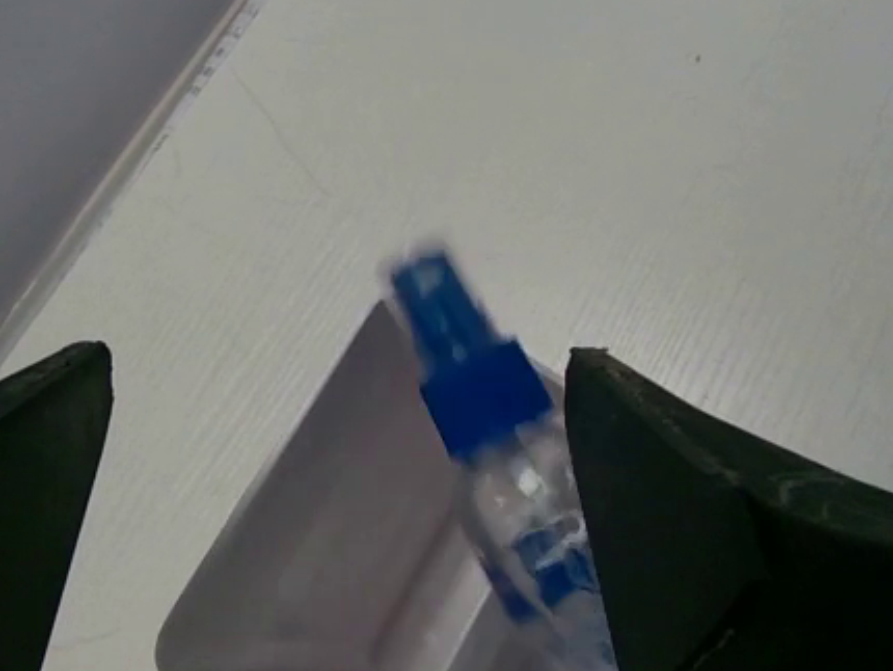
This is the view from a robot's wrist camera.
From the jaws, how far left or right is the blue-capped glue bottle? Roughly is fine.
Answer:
0.03 metres to the right
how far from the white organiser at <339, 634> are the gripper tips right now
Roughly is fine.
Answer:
~0.13 metres
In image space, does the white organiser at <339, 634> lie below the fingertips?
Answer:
yes
